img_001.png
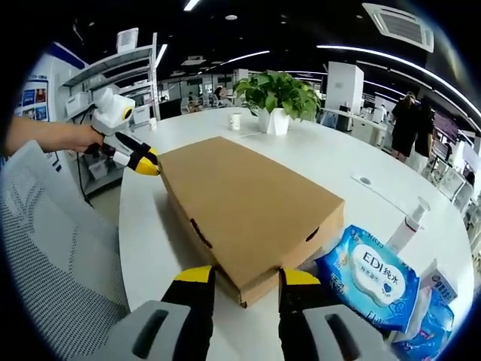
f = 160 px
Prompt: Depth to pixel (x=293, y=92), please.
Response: ~526 millimetres

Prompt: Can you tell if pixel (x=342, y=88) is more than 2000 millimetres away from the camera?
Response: yes

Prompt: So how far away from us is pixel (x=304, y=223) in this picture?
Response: ~131 millimetres

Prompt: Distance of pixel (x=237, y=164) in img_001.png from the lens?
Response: ~217 millimetres

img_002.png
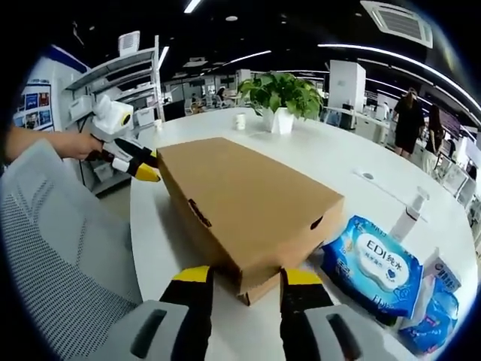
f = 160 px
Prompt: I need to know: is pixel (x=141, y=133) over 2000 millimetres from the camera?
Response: no

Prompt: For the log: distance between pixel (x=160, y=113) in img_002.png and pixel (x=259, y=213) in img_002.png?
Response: ~2161 millimetres

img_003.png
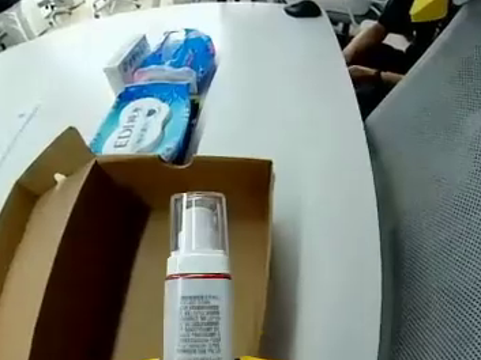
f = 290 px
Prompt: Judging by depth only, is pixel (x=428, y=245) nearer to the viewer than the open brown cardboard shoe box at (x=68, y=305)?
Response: no

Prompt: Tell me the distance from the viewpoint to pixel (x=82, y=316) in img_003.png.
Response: ~192 millimetres

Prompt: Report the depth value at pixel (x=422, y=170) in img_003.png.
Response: ~280 millimetres

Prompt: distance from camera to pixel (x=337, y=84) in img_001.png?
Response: ~3642 millimetres

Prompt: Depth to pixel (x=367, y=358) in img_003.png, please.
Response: ~209 millimetres

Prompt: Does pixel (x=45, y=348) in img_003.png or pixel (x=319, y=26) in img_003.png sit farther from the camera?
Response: pixel (x=319, y=26) in img_003.png

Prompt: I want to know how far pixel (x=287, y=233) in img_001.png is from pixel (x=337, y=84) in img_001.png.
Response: ~5841 millimetres

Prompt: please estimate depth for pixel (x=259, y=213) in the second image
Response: ~136 millimetres

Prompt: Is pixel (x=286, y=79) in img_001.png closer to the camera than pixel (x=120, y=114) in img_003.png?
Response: no

